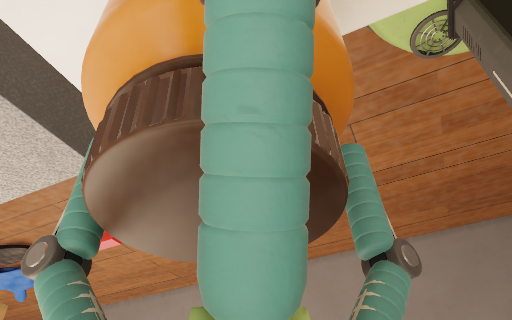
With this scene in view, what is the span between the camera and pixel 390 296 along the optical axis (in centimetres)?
10.5

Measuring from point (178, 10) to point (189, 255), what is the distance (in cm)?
7.4

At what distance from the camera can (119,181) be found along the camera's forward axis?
3.32 inches

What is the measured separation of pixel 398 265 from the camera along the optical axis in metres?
0.117

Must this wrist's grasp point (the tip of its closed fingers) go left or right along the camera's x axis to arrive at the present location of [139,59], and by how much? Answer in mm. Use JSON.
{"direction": "left", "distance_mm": 23}

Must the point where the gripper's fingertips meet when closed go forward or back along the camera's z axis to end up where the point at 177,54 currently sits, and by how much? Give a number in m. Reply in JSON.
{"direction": "back", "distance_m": 0.040}

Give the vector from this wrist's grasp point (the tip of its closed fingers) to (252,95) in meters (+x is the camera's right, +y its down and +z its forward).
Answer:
(0.007, 0.017, -0.090)

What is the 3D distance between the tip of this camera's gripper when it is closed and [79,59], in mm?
143

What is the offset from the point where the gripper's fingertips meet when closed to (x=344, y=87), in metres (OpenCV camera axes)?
(0.034, 0.002, -0.020)

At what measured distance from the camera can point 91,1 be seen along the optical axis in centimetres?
19.3

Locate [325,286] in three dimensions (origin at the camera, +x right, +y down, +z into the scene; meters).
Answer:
(0.464, 0.845, 2.376)

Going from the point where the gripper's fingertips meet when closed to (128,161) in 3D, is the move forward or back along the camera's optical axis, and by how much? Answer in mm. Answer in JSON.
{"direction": "back", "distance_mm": 50}

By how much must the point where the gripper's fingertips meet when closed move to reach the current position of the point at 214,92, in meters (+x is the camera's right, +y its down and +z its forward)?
(0.003, 0.017, -0.088)

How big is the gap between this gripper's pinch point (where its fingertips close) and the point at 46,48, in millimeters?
152

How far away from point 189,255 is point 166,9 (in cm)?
7.5

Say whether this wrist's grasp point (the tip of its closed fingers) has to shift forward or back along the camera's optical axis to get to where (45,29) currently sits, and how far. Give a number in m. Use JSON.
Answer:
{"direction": "forward", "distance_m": 0.076}

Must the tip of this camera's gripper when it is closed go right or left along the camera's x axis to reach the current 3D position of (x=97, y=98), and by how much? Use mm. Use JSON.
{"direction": "left", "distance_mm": 39}

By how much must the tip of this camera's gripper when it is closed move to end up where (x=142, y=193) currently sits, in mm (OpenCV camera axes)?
(-21, 33, -40)

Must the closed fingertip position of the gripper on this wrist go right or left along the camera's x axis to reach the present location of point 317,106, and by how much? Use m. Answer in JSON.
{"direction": "right", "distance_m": 0.023}

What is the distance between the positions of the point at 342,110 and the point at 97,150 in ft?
0.240
